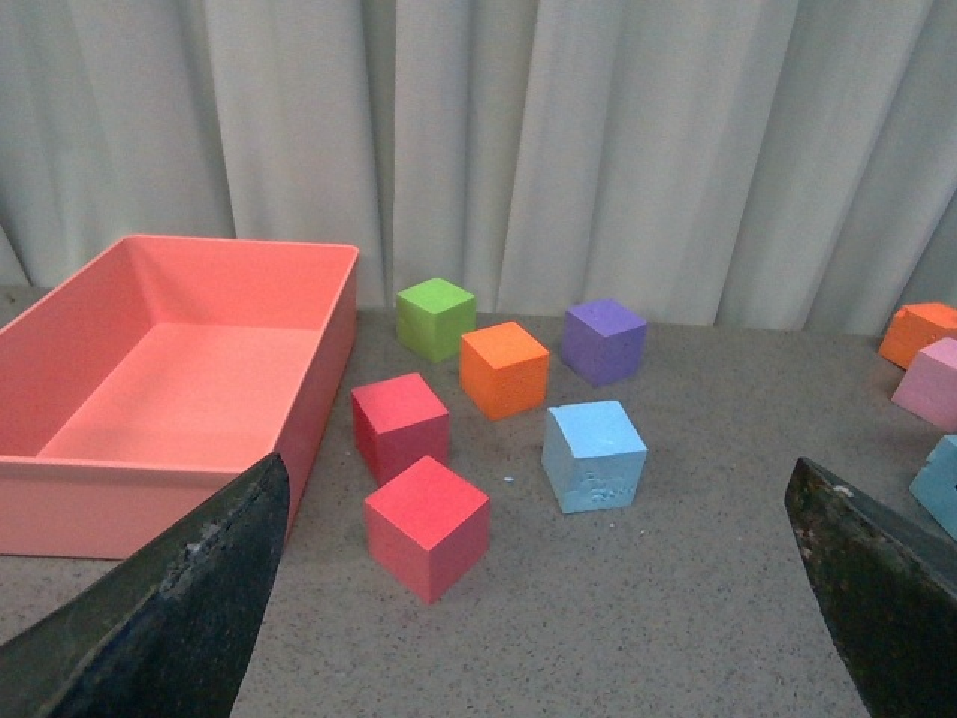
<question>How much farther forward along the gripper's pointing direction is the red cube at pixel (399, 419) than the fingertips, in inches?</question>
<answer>Approximately 11.6 inches</answer>
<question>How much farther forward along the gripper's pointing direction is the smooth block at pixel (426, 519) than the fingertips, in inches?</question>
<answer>Approximately 7.8 inches</answer>
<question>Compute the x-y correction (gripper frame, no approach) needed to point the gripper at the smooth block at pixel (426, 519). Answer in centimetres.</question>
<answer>Left 4.2 centimetres, down 20.4 centimetres</answer>
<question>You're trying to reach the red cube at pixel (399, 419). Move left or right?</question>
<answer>Left</answer>
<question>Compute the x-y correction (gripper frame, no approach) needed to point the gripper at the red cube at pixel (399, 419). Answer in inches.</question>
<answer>Left 2.7 inches, down 7.7 inches</answer>
